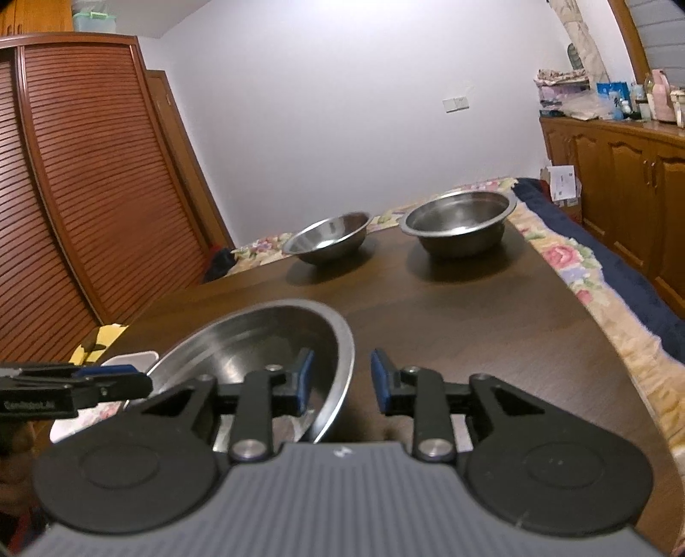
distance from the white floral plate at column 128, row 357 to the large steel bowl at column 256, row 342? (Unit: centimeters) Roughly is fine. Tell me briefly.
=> Just about 23cm.
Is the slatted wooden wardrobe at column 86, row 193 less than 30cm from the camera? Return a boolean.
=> False
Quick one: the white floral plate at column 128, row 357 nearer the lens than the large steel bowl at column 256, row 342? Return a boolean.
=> False
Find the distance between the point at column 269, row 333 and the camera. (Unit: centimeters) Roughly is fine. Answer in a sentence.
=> It's about 19cm away.
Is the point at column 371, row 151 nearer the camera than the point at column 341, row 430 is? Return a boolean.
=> False
